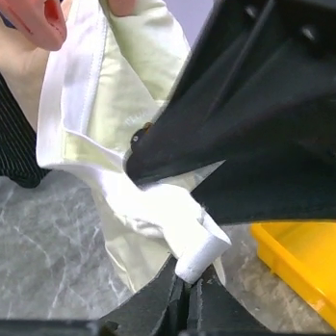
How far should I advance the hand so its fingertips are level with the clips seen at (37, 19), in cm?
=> It's 7cm.
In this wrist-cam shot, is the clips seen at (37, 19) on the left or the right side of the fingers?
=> Hmm, left.
